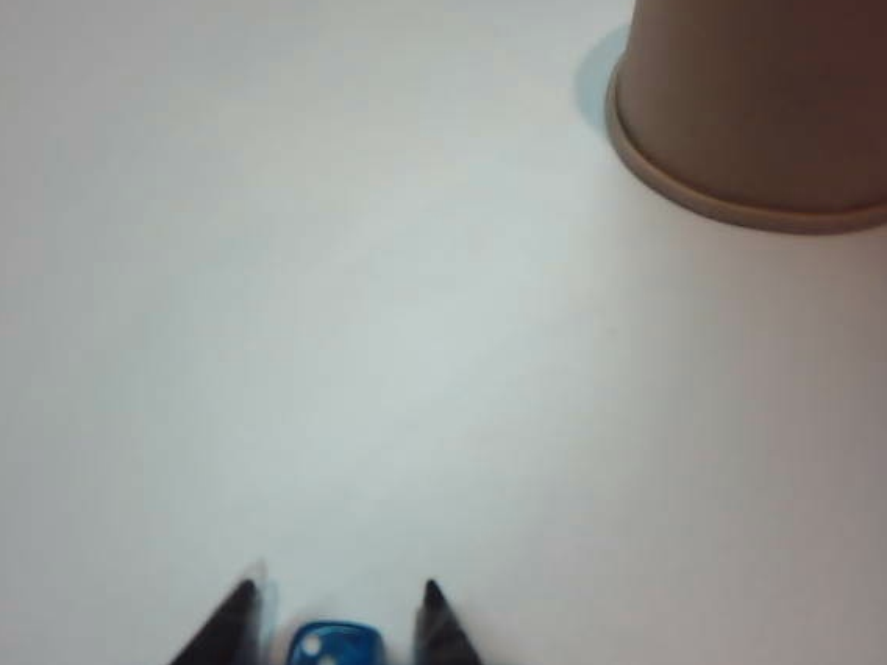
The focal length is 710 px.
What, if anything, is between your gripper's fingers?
A blue die with white dots
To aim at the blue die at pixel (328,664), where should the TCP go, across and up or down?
Depth aside, aligning with the blue die at pixel (328,664) needs a move of 1 mm to the left and 8 mm down.
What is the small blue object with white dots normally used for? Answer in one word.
Gaming
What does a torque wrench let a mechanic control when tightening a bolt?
How tightly it is turned
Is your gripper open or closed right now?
Your gripper is at least partly open, with a gap between its two fingers.
